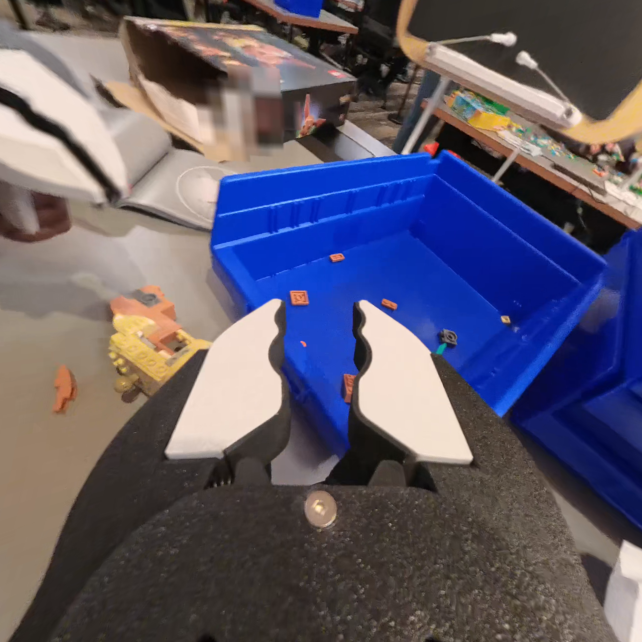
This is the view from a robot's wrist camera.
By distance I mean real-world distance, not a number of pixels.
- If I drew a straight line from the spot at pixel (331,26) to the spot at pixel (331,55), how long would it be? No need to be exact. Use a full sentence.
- The spot at pixel (331,26) and the spot at pixel (331,55) are 226 cm apart.
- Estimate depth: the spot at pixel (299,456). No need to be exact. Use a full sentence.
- Along the camera's viewing axis, the spot at pixel (299,456) is 19 cm out.
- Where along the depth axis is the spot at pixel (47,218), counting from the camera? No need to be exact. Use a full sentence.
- In this image, the depth of the spot at pixel (47,218) is roughly 18 cm.
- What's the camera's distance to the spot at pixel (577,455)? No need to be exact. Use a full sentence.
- From the lens, the spot at pixel (577,455) is about 20 cm away.
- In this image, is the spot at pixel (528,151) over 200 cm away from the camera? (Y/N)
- N
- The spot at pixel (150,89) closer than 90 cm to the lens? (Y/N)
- Y
